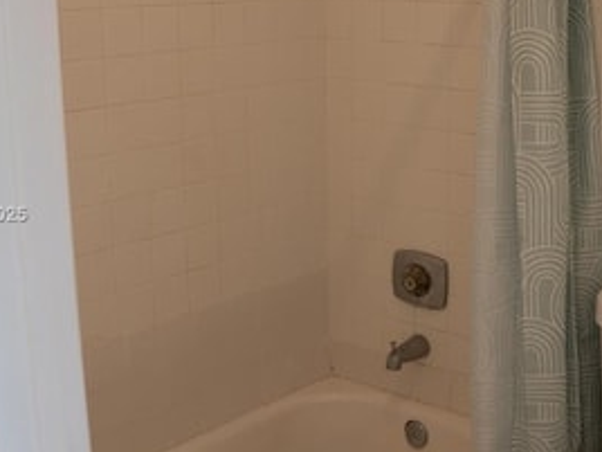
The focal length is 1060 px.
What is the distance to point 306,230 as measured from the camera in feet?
9.24

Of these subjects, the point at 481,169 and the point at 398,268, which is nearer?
the point at 481,169

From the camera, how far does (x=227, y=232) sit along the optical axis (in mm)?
2617

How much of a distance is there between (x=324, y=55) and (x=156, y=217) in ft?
2.08

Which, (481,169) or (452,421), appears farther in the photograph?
(452,421)

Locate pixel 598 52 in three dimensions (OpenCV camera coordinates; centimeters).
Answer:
(63, -37, 220)

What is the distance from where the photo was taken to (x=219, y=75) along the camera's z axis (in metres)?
2.51

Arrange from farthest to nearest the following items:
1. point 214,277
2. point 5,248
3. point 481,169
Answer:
point 214,277, point 481,169, point 5,248

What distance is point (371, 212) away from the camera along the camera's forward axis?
277 centimetres

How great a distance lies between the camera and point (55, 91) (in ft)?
3.92

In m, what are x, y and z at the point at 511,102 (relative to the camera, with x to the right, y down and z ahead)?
(0.43, -0.25, 2.13)

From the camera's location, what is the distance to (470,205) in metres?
2.56

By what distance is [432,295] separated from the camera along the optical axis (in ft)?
8.78

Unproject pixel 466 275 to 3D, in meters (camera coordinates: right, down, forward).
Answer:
(0.41, 0.12, 2.60)

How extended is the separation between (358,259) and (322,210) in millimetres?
163

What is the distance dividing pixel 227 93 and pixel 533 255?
0.84 meters

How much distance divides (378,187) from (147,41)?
2.34 ft

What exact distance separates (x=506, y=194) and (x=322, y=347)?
0.93 metres

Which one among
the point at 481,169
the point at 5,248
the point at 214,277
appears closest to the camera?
the point at 5,248

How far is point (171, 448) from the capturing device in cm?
259

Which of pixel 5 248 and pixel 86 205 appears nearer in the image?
pixel 5 248

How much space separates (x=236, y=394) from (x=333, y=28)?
961mm

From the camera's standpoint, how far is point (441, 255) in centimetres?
264
